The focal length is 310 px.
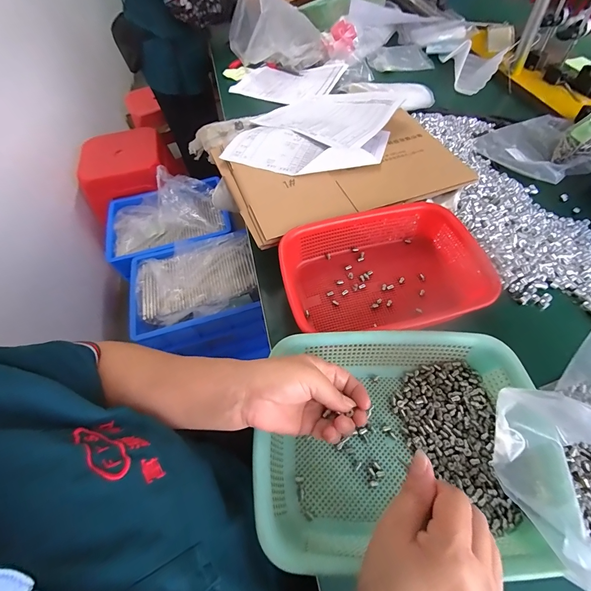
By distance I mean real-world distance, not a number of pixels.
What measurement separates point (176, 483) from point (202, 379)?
0.09 metres

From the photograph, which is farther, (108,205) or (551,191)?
(108,205)

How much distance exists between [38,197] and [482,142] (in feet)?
4.29

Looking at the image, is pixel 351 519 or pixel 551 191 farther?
pixel 551 191

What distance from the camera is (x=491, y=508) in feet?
1.08

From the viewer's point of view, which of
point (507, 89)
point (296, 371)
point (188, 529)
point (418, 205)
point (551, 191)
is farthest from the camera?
point (507, 89)

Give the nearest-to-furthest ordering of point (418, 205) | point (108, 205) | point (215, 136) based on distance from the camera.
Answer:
point (418, 205) → point (215, 136) → point (108, 205)

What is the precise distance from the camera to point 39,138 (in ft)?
3.05

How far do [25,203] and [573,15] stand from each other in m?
1.63

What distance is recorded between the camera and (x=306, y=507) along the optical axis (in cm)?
35.2

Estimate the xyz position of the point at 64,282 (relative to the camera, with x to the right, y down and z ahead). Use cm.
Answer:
(-90.4, -5.3, 126.6)

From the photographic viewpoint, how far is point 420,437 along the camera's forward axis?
14.79 inches

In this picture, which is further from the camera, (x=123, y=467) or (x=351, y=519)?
(x=351, y=519)

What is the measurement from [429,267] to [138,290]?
81.6cm

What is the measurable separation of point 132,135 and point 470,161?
1219 millimetres

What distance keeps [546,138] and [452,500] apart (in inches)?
30.55

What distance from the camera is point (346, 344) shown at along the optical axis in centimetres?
39.1

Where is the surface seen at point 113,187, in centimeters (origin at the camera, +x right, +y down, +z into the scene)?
(-68.1, -40.8, 118.8)

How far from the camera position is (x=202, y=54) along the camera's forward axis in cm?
100.8

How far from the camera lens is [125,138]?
1209 millimetres

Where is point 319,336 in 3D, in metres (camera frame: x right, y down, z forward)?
(0.030, 0.050, 0.388)

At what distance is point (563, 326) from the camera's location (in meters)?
0.46

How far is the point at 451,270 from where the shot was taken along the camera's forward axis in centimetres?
50.8
